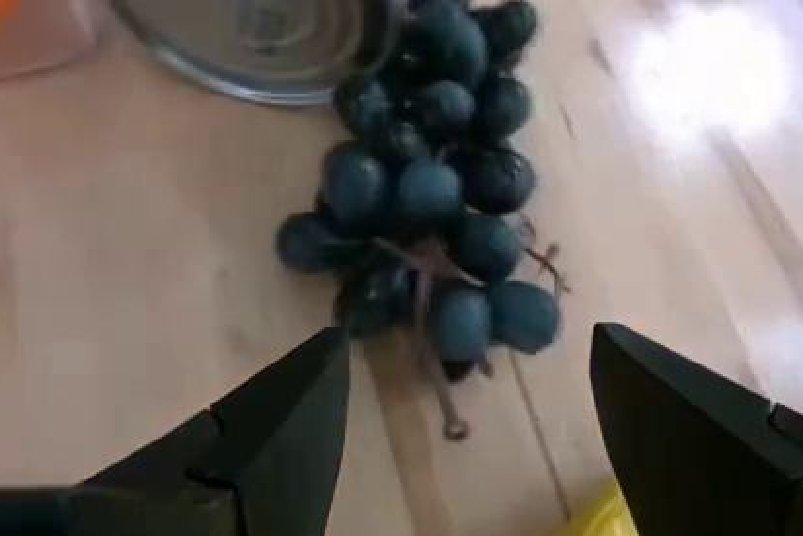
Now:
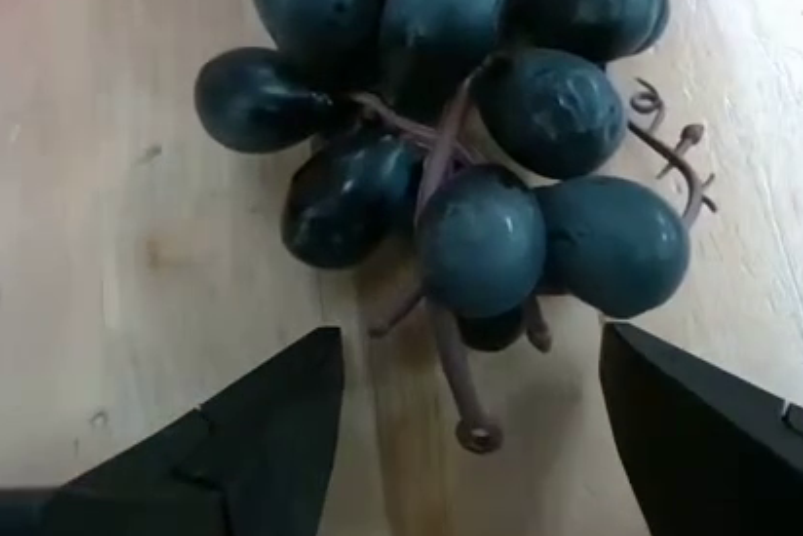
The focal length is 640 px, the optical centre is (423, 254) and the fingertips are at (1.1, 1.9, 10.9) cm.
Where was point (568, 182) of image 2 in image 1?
[493, 283]
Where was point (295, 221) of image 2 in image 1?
[345, 313]
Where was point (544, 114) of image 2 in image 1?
[483, 252]
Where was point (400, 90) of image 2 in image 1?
[401, 238]
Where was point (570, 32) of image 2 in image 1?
[485, 198]
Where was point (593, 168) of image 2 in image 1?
[507, 275]
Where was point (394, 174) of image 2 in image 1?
[400, 284]
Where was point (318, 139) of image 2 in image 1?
[343, 264]
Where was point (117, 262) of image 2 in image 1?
[213, 344]
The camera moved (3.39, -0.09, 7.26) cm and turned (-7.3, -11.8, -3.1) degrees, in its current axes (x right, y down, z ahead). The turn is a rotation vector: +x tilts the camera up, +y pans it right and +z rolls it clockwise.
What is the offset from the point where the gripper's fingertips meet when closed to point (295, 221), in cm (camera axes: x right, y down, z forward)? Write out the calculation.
Same point in image 1: (345, 313)
Lens distortion: small
Without the rotation = (345, 313) rotated by (7.3, 11.8, 3.1) degrees = (477, 230)
Shift in x = 477 − 295 = 182 px
Pixels from centre = 477 − 423 = 54 px
Depth = (focal length × move right − pixels from centre × move ahead) / shift = (640 × 3.39 − 54 × 7.26) / 182 = (2169.6 − 392.04) / 182 = 1777.56 / 182 = 9.8 cm
Right of the camera = (x − centre x) × depth / focal length = (295 − 423) × 9.8 / 640 = -2.0 cm
Down from the camera = (y − centre y) × depth / focal length = (221 − 254) × 9.8 / 640 = -0.5 cm
From the fingertips = (right, down, depth) − fingertips = (-2.0, -0.5, 9.8) − (1.1, 1.9, 10.9) = (-3.1, -2.4, -1.1) cm
Between the fingers? no
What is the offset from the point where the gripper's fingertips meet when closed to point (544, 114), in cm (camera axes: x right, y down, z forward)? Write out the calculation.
Same point in image 1: (483, 252)
Lens distortion: small
Without the rotation = (483, 252) rotated by (7.3, 11.8, 3.1) degrees = (624, 175)
Shift in x = 624 − 544 = 80 px
Pixels from centre = 624 − 423 = 201 px
Depth = (focal length × move right − pixels from centre × move ahead) / shift = (640 × 3.39 − 201 × 7.26) / 80 = (2169.6 − 1459.26) / 80 = 710.34 / 80 = 8.9 cm
Right of the camera = (x − centre x) × depth / focal length = (544 − 423) × 8.9 / 640 = 1.7 cm
Down from the camera = (y − centre y) × depth / focal length = (114 − 254) × 8.9 / 640 = -1.9 cm
From the fingertips = (right, down, depth) − fingertips = (1.7, -1.9, 8.9) − (1.1, 1.9, 10.9) = (0.6, -3.8, -2.0) cm
Between the fingers? no
